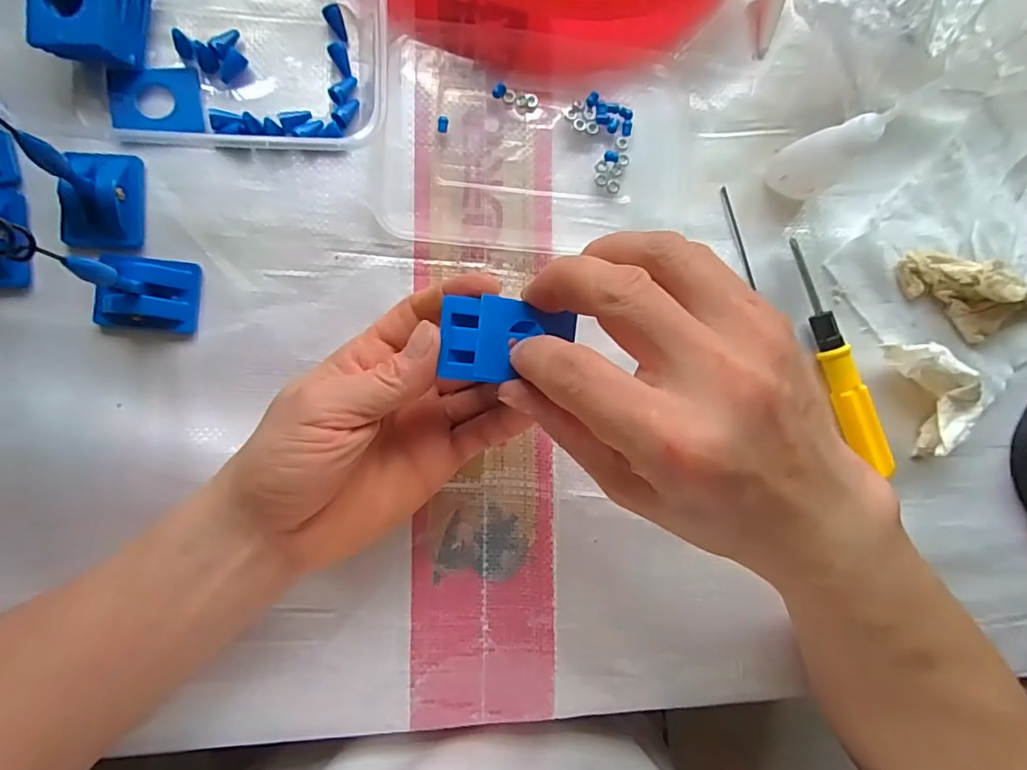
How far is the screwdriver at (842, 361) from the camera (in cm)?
31.4
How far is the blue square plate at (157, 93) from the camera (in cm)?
27.1
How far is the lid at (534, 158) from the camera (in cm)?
29.7
